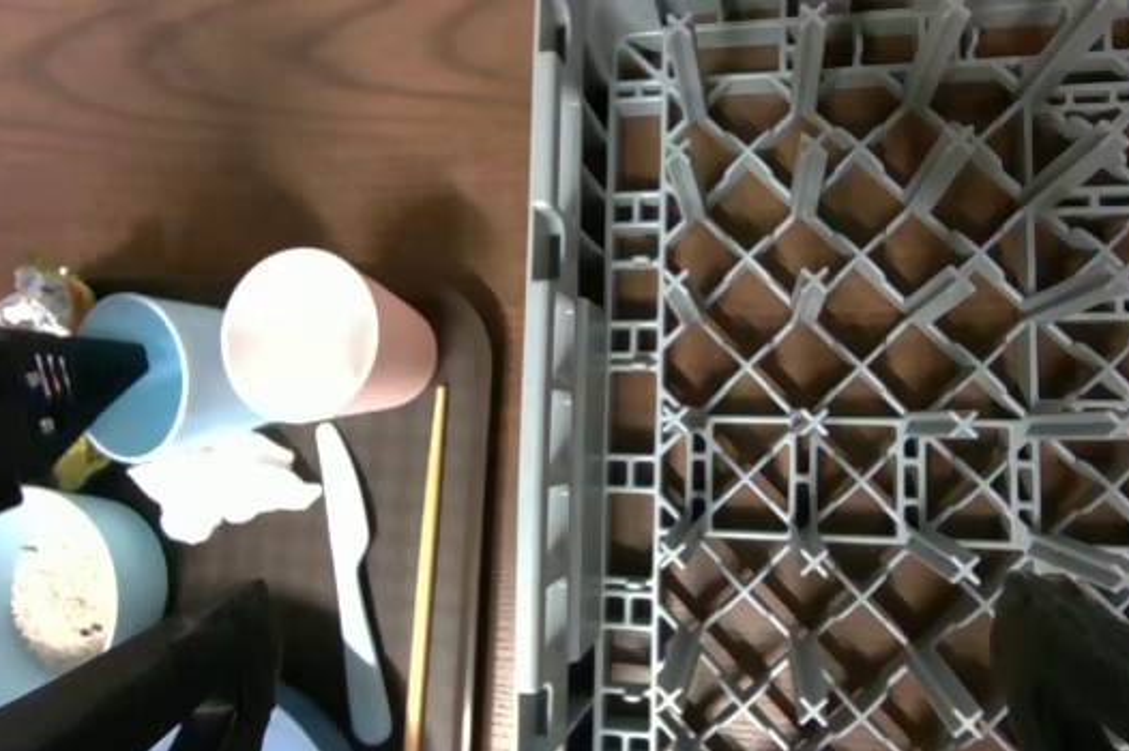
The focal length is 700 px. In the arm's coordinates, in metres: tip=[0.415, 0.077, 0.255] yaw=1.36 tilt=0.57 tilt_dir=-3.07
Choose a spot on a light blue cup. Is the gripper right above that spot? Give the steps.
Light blue cup: at (181, 408)
Spot straight below the gripper: (730, 511)
Offset right in the image ≈ -0.238 m
Offset up in the image ≈ 0.045 m
Image right, in the arm's axes = (cos(yaw), sin(yaw)) = (cos(1.36), sin(1.36)) = (0.209, 0.978)
Image up, in the arm's axes = (-sin(yaw), cos(yaw)) = (-0.978, 0.209)
Move = offset right * image right + offset up * image up = -0.238 * (0.209, 0.978) + 0.045 * (-0.978, 0.209) = (-0.094, -0.223) m
Goal = tip + move = (0.415, 0.077) + (-0.094, -0.223) = (0.321, -0.146) m
Distance to move = sqrt((-0.094)^2 + (-0.223)^2) = 0.242 m
Lined up (within 0.02 m)? 0.242 >= 0.02, so no
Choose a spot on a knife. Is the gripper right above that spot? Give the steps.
Knife: at (348, 518)
Spot straight below the gripper: (730, 511)
Offset right in the image ≈ -0.206 m
Offset up in the image ≈ -0.007 m
Image right, in the arm's axes = (cos(yaw), sin(yaw)) = (cos(1.36), sin(1.36)) = (0.209, 0.978)
Image up, in the arm's axes = (-sin(yaw), cos(yaw)) = (-0.978, 0.209)
Move = offset right * image right + offset up * image up = -0.206 * (0.209, 0.978) + (-0.007) * (-0.978, 0.209) = (-0.036, -0.203) m
Goal = tip + move = (0.415, 0.077) + (-0.036, -0.203) = (0.379, -0.126) m
Distance to move = sqrt((-0.036)^2 + (-0.203)^2) = 0.206 m
Lined up (within 0.02 m)? 0.206 >= 0.02, so no
